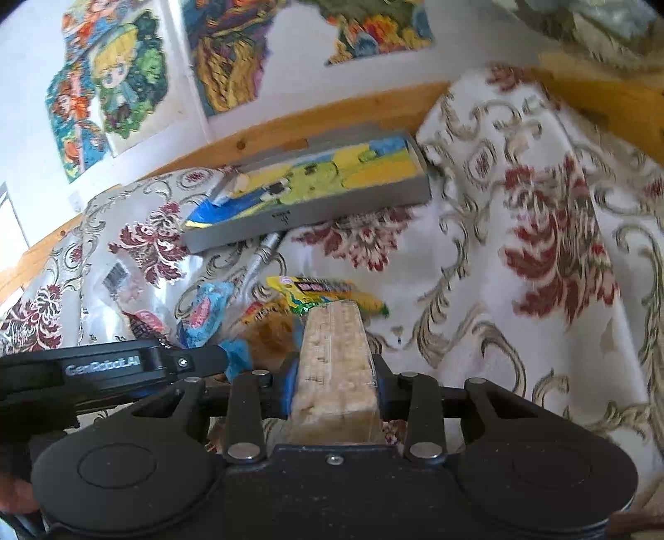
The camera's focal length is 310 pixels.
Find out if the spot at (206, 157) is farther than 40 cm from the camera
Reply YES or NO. YES.
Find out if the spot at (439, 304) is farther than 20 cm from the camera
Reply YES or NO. YES.
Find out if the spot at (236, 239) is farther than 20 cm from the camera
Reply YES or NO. YES.
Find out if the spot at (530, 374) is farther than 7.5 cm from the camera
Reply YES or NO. YES.
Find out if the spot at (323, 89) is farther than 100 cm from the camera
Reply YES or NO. NO.
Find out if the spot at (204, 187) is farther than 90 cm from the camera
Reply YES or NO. NO.
